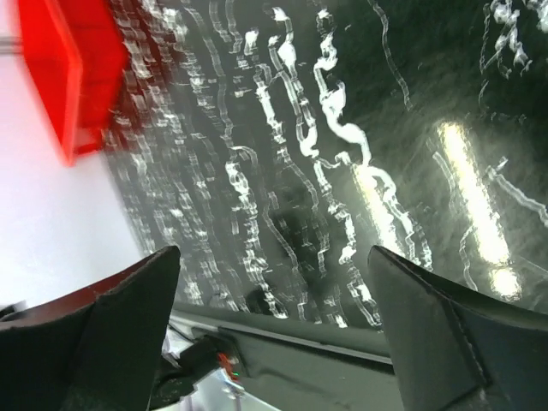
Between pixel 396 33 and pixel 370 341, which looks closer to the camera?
pixel 396 33

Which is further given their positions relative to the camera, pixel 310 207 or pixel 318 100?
pixel 310 207

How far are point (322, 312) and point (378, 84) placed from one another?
0.236 m

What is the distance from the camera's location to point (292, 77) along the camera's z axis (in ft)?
0.922

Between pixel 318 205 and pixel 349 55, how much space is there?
128mm

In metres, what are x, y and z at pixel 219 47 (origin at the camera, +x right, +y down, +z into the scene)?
(-0.059, -0.166, 0.341)

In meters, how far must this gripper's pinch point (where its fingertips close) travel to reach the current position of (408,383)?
0.071

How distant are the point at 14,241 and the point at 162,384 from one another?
0.488 meters

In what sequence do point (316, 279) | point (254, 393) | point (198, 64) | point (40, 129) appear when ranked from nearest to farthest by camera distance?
point (316, 279) → point (198, 64) → point (254, 393) → point (40, 129)

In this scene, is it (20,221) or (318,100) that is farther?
(20,221)

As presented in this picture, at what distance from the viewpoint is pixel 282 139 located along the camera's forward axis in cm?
31.6

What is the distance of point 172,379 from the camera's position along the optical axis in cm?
53.7

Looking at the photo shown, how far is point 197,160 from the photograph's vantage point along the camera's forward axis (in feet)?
1.497

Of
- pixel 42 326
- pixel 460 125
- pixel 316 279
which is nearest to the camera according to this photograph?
pixel 42 326

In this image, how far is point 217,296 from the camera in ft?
1.850

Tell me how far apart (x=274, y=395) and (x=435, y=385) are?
1.599 ft

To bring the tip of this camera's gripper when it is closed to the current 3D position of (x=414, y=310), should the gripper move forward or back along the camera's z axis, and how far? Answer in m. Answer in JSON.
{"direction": "back", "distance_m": 0.048}

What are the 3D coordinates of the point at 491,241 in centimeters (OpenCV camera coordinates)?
(13.1, 2.0, 20.2)

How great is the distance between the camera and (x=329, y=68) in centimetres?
25.0

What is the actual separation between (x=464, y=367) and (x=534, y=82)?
15.7cm

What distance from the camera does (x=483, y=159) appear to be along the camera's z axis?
0.629 ft

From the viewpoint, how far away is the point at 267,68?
0.298m

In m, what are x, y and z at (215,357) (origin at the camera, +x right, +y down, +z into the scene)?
(-0.112, 0.268, 0.603)

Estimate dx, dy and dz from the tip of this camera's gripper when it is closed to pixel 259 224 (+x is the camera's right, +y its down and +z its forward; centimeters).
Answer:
(-1.9, -0.1, 24.3)

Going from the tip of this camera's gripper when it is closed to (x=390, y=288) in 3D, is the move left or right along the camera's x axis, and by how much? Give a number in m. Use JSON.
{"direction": "right", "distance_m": 0.044}

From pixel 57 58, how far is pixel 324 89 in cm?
83.9

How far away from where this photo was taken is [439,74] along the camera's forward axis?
19.4 cm
